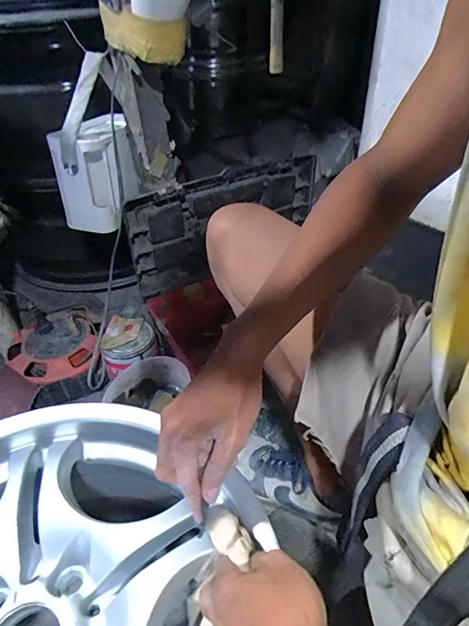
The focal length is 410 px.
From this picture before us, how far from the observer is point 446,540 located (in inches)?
10.30

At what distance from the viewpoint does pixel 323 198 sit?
1.318 ft

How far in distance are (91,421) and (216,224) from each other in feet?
0.942

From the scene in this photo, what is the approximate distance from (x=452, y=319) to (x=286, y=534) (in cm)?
46.4

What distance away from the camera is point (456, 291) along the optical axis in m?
0.256

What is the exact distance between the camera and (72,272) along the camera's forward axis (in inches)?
41.12

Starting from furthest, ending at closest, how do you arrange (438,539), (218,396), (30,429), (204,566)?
(30,429) → (204,566) → (218,396) → (438,539)

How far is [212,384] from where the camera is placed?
0.344 meters

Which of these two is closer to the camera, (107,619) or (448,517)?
(448,517)

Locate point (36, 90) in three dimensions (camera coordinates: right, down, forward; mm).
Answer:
(-372, -418, 762)

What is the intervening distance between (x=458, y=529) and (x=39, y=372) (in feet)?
2.314

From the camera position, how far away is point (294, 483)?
0.574m

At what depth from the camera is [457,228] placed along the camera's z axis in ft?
0.810

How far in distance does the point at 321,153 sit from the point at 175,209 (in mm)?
661

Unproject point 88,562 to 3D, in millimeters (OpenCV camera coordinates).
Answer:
(-143, 244, 397)

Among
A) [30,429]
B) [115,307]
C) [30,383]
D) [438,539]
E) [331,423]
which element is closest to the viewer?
[438,539]

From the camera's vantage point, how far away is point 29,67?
2.449 feet

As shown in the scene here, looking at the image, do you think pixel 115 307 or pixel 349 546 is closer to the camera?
pixel 349 546

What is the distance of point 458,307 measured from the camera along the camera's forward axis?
0.852 feet

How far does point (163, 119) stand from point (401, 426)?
594 millimetres

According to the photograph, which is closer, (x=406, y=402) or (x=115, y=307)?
(x=406, y=402)

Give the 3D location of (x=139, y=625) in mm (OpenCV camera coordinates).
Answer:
(-80, 263, 342)

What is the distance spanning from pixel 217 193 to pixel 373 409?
0.521 meters
